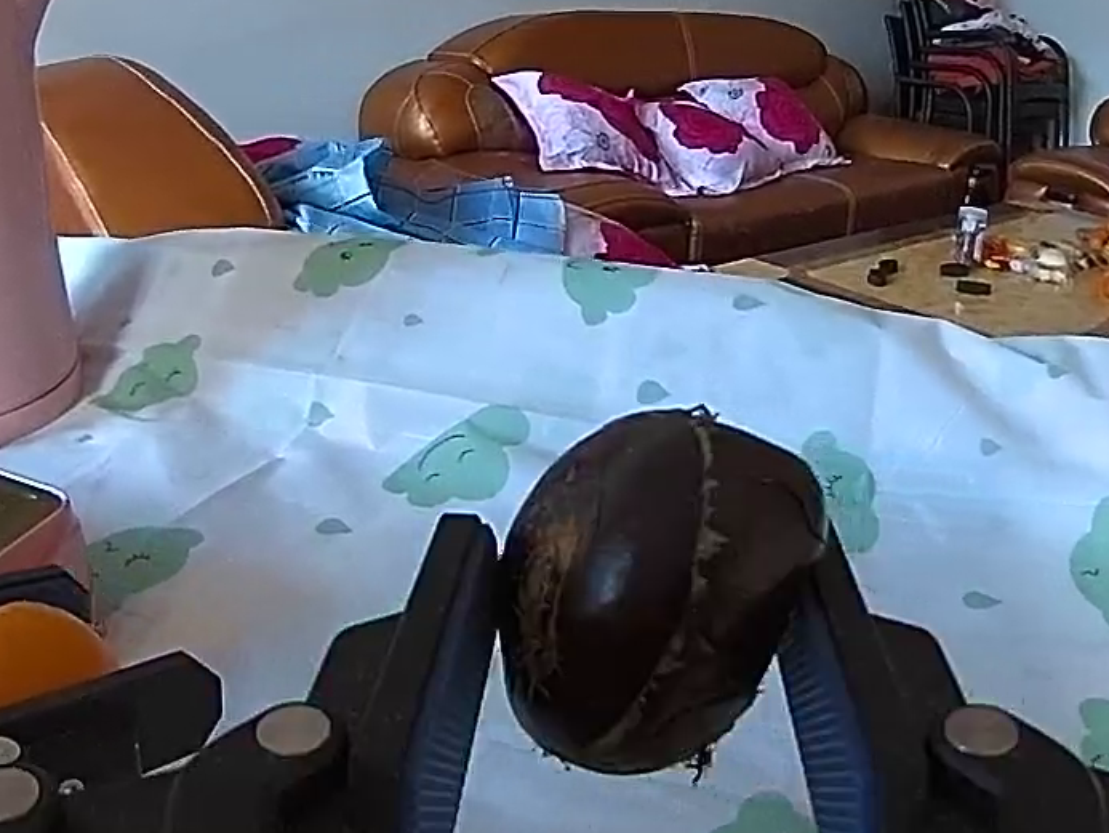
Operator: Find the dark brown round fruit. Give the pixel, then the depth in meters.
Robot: (656, 612), 0.095 metres
